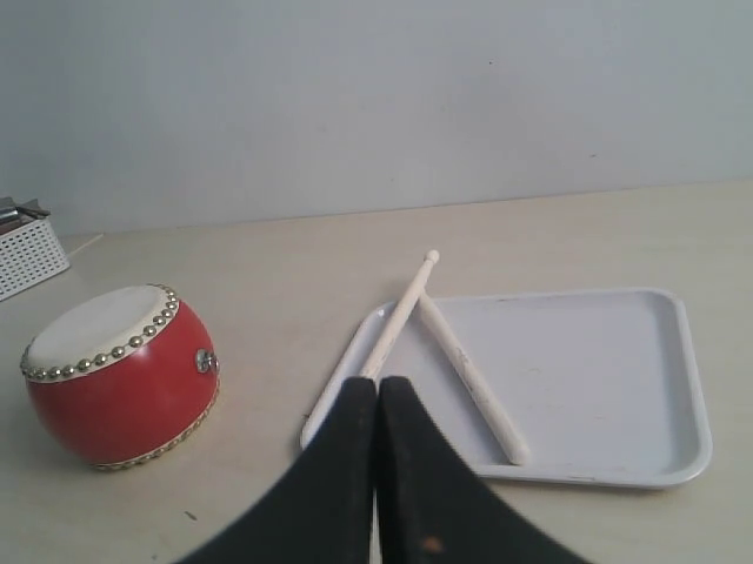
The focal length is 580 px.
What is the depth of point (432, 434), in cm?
9.2
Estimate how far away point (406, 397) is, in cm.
10.5
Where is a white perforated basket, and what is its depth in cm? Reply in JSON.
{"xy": [26, 252], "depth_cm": 95.7}
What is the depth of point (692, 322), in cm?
43.2
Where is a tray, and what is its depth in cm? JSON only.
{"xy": [612, 376], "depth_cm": 40.2}
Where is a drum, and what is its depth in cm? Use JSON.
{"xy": [115, 374], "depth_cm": 41.4}
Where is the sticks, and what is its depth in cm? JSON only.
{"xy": [470, 371], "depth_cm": 43.7}
